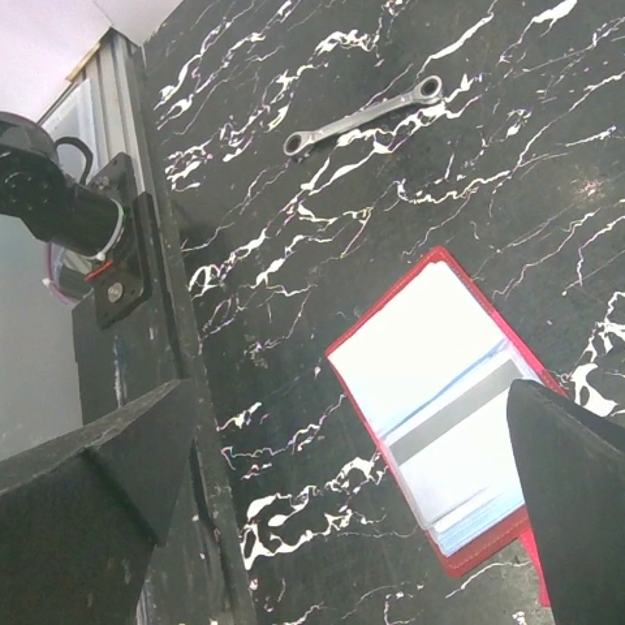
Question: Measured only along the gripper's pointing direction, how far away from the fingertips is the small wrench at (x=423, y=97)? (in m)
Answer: 0.285 meters

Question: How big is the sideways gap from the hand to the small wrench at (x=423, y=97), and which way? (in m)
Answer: Right: 0.051 meters

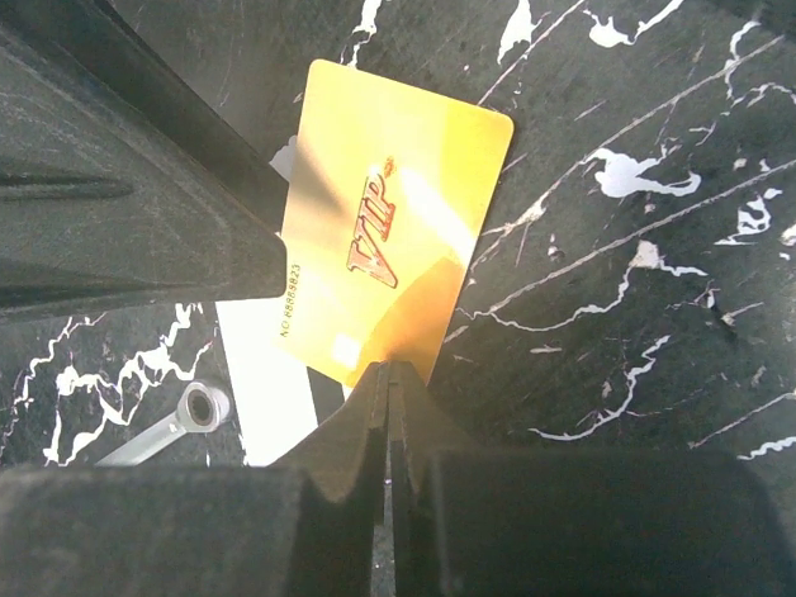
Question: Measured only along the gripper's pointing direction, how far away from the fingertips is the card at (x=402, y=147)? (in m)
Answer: 0.038 meters

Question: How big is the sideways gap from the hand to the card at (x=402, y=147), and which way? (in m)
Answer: Right: 0.004 meters

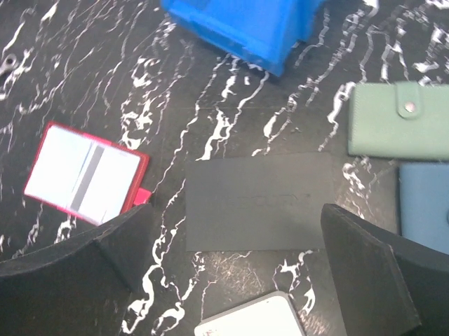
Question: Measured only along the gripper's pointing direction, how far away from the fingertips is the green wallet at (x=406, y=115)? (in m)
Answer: 0.154 meters

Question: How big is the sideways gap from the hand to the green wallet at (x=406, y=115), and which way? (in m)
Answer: Right: 0.170 meters

